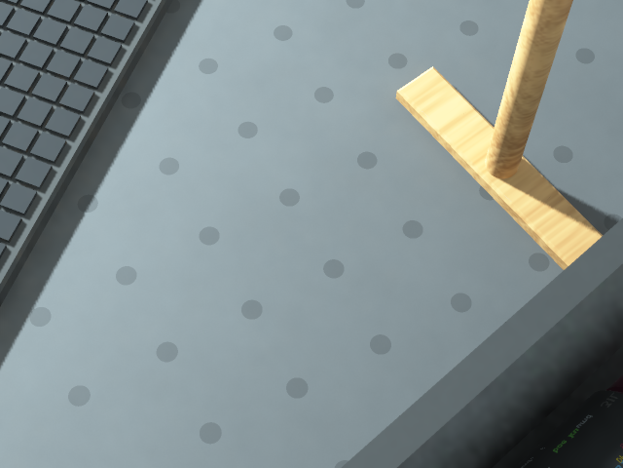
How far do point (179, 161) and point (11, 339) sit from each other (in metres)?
0.148

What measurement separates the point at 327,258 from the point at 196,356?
9.7 centimetres

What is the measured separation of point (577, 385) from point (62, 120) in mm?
342

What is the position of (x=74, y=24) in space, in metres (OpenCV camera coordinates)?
(-0.150, -0.133, 0.782)

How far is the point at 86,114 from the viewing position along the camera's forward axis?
75.3cm

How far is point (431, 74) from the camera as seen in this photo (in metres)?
0.772

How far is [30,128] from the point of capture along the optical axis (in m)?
0.744

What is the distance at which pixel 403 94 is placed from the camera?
76.6cm

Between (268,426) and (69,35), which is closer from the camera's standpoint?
(268,426)

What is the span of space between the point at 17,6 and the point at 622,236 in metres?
0.457

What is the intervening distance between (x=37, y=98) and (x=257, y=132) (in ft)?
0.448

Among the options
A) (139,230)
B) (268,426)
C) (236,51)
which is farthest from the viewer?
(236,51)

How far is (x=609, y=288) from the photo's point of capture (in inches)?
19.89

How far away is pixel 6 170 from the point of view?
73.1 cm

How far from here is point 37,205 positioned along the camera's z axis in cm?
72.4

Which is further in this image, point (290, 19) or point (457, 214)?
point (290, 19)

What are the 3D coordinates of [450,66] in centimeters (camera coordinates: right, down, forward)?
(8.9, -10.7, 79.0)

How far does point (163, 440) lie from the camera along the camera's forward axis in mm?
675

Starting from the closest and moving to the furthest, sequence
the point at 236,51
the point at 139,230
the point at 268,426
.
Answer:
the point at 268,426, the point at 139,230, the point at 236,51

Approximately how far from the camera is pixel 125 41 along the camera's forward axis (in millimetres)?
778

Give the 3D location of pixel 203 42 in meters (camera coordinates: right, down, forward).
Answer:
(-0.070, -0.124, 0.795)

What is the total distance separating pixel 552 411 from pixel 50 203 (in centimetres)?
31.4

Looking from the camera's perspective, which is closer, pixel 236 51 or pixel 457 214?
pixel 457 214
